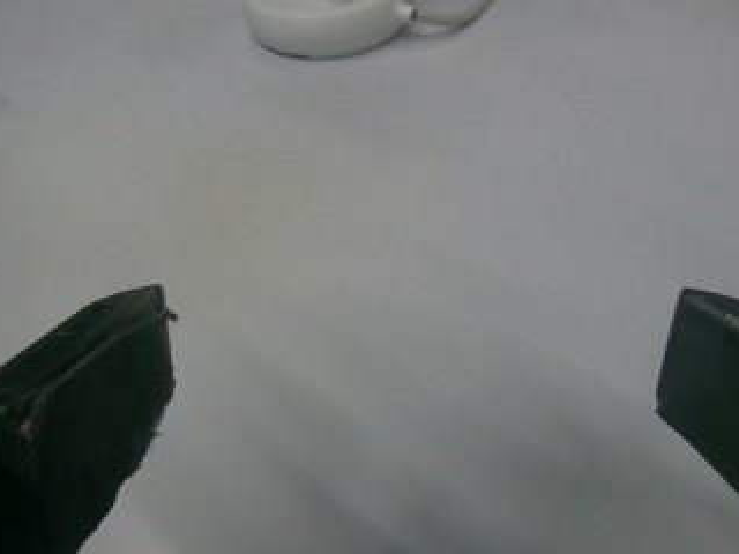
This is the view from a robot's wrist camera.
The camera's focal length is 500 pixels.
Let me know how far beyond the spot at column 21, row 368 the spot at column 398, row 393 sits along the viewing direction. (in millimetres) Digits only.
Answer: 113
Find which of the spot at column 453, row 525 and the spot at column 347, row 294 lies farther from the camera.
Answer: spot at column 347, row 294
How far from the camera would you say the spot at column 442, row 197 is in millimetres? Digits only.
Answer: 236
Compute the norm of the vector from the spot at column 453, row 525 to the spot at column 160, row 167. (in millimetres) Digits only.
Answer: 226
Checking: how far is the spot at column 160, row 167 from my camera right now in millimetres? Digits only.
Answer: 269
the depth at the spot at column 181, row 116 in millimetres? Digits only.
Answer: 300
